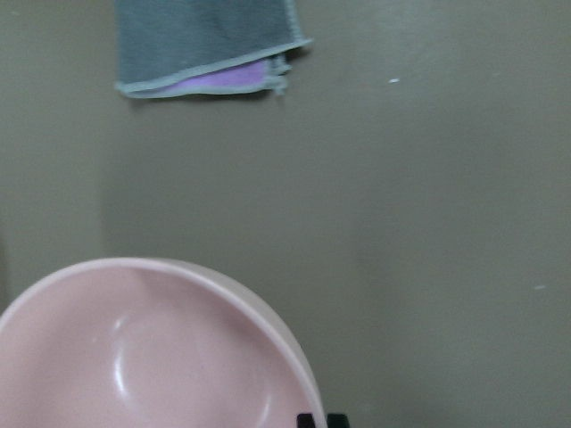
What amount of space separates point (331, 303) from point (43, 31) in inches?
11.69

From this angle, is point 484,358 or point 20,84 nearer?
point 484,358

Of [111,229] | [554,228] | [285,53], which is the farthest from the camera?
[111,229]

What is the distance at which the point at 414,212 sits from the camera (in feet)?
0.872

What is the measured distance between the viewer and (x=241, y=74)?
28.1 cm

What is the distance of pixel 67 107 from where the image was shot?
31.0cm

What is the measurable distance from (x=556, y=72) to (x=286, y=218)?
0.191 m

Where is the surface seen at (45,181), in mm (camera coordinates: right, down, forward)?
(-183, -24, 313)

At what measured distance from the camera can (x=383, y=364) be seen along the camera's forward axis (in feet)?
0.878

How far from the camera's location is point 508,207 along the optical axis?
0.840 feet

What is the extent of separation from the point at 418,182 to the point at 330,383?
0.145 meters

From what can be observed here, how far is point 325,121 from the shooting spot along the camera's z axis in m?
0.277

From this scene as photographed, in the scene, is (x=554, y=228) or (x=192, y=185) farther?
(x=192, y=185)

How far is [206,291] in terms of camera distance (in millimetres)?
215

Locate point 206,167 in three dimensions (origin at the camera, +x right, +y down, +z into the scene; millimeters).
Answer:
(-56, -32, 291)

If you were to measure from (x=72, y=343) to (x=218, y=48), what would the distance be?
20.4 centimetres

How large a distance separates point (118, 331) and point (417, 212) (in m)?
0.191

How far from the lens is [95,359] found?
0.217 meters

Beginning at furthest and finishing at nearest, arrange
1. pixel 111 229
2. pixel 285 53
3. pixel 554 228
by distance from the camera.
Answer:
pixel 111 229
pixel 285 53
pixel 554 228

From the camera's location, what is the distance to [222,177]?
28.9 centimetres

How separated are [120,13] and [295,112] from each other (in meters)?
0.148

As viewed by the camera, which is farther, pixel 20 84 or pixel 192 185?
pixel 20 84

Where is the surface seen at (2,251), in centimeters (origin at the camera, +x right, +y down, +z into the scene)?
(-22.1, 3.0, 31.9)
